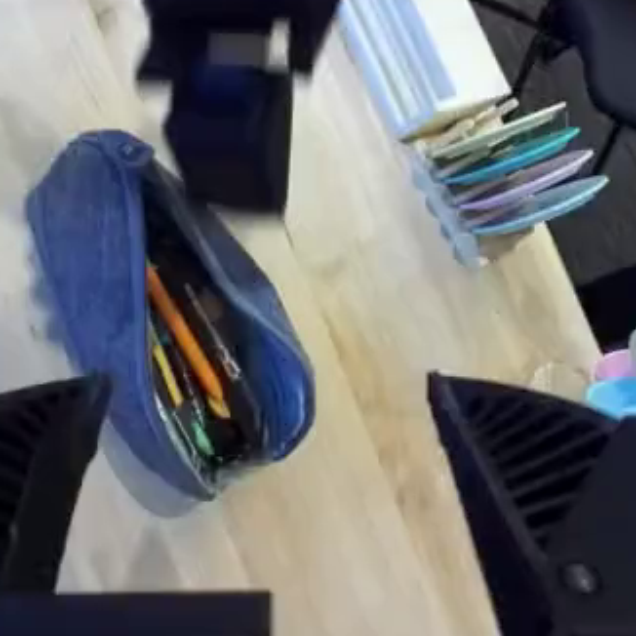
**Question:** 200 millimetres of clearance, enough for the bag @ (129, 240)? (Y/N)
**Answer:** Y

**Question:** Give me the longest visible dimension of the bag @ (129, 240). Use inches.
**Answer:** Roughly 8.8 inches at its longest.

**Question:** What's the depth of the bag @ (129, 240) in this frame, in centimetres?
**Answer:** I'd say 38.4 centimetres.

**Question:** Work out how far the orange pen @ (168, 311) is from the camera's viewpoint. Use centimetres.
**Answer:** The depth is 43.7 centimetres.

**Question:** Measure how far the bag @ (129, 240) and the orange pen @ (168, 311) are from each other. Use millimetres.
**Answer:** Approximately 66 millimetres.

